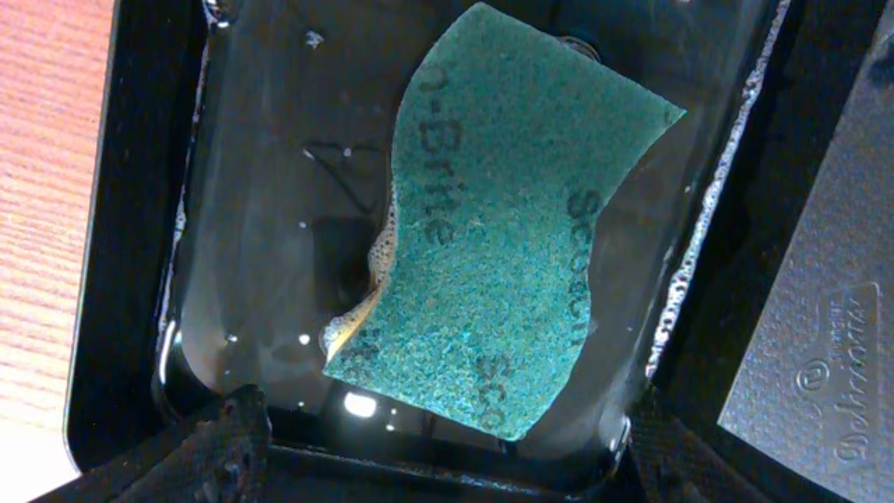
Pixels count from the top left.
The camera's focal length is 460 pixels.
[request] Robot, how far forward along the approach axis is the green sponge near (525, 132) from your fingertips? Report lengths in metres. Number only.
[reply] 0.053
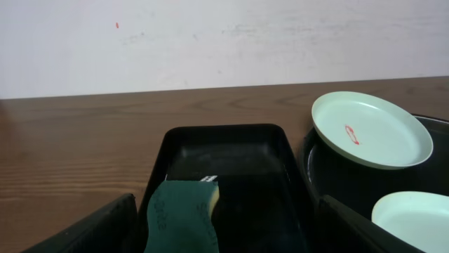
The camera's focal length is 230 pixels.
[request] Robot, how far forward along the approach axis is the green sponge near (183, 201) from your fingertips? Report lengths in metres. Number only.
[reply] 0.116
